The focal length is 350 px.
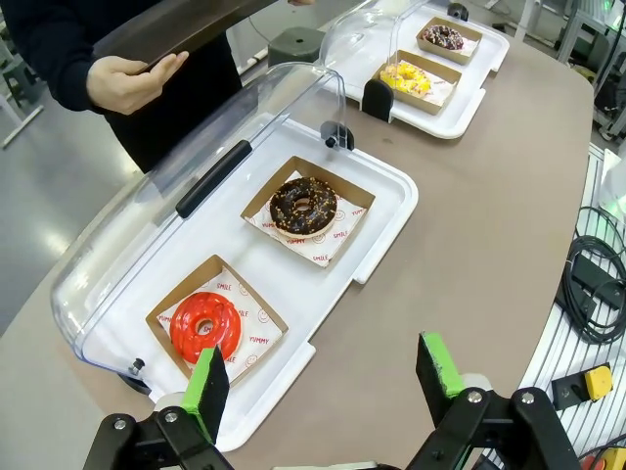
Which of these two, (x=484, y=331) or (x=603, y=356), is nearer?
(x=484, y=331)

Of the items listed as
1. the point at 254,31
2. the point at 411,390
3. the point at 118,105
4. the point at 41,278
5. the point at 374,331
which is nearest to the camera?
the point at 118,105

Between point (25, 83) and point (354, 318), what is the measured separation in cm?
359.0

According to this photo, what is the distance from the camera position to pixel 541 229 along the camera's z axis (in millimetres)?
482

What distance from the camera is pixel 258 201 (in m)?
0.500

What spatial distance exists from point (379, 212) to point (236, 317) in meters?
0.245

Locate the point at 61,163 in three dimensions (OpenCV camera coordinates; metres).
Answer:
(-1.649, -0.502, 1.873)

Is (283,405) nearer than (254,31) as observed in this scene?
Yes

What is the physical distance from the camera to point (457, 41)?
65.8cm

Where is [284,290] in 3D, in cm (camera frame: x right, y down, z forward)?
(-3.7, 6.6, 45.8)

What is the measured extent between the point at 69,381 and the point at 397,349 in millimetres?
487

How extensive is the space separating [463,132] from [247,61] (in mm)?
1943

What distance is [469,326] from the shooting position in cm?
42.8

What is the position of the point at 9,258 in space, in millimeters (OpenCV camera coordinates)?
(-1837, 111, 1575)

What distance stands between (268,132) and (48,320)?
18.98 inches

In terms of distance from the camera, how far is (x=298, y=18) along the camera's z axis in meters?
2.392

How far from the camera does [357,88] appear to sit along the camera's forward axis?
60.6 centimetres

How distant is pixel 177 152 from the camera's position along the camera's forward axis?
14.41 inches

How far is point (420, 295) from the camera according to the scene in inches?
17.77

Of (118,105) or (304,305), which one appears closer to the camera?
(118,105)

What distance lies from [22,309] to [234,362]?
432 mm

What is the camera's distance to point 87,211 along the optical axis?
5.497 feet

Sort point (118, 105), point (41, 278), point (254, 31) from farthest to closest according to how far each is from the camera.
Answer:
point (254, 31) → point (41, 278) → point (118, 105)
